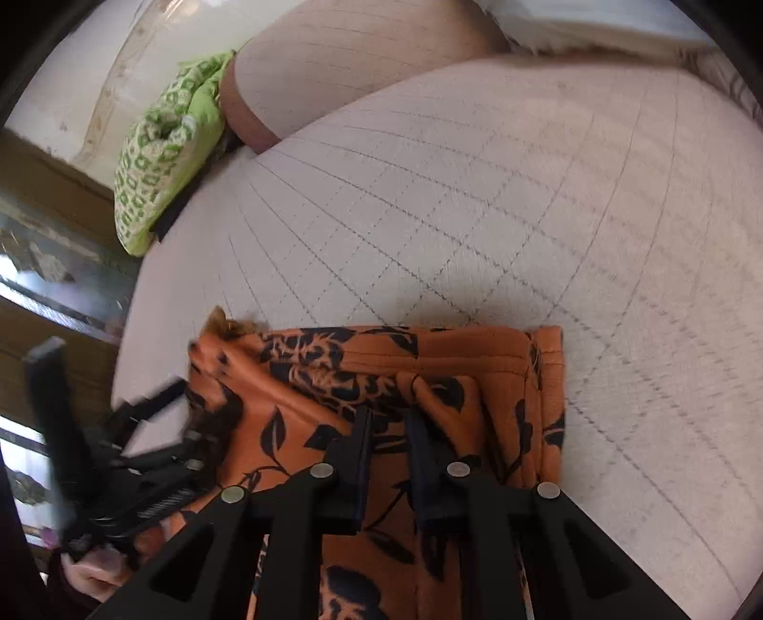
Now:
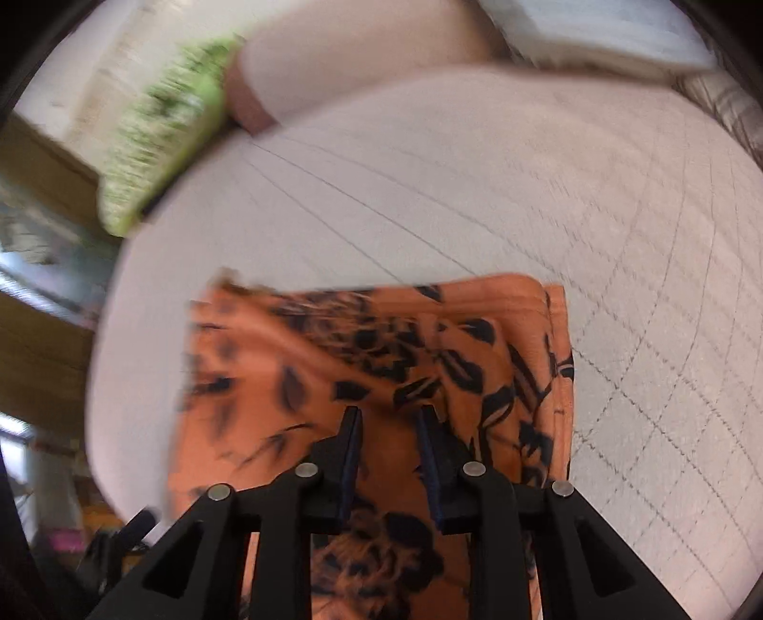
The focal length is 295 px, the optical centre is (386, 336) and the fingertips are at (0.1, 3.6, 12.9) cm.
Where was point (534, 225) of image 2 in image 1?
[534, 246]
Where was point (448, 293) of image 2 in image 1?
[425, 346]
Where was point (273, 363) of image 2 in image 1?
[259, 406]
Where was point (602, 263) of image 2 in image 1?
[614, 291]
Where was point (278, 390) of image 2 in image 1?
[263, 430]
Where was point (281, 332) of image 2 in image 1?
[265, 378]
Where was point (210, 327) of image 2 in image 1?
[197, 368]
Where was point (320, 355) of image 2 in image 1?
[304, 401]
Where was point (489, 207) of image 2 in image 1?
[483, 225]
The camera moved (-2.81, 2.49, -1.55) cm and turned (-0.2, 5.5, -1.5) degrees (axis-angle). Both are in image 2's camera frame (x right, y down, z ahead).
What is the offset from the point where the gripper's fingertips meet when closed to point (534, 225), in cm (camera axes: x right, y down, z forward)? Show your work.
Match in image 1: (534, 246)
Lens distortion: too large to triangulate
Estimated depth ~ 16.7 cm
Right of the camera ~ 9.8 cm
Down from the camera ~ -7.3 cm
From the fingertips = (right, down, depth) - fingertips = (9.8, -7.3, 16.7) - (0.1, 3.6, 12.9) = (9.7, -10.9, 3.8) cm
Between the fingers? no
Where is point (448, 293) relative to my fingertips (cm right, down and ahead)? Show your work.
Match in image 1: (425, 346)
Lens distortion: small
Without the rotation = (425, 346) rotated by (0.2, -5.5, 1.5) degrees = (396, 346)
Disparity in y = 346 - 293 = 53 px
Pixels from centre = 346 - 336 = 10 px
Depth = (focal length * move down - pixels from centre * move ahead) / disparity = (295 * 2.49 - 10 * (-1.55)) / 53 = (734.55 - (-15.5)) / 53 = 750.05 / 53 = 14.2 cm
Right of the camera = (x - centre x) * depth / focal length = (448 - 386) * 14.2 / 295 = 3.0 cm
Down from the camera = (y - centre y) * depth / focal length = (293 - 336) * 14.2 / 295 = -2.1 cm
From the fingertips = (right, down, depth) - fingertips = (3.0, -2.1, 14.2) - (0.1, 3.6, 12.9) = (2.9, -5.7, 1.3) cm
Between the fingers? no
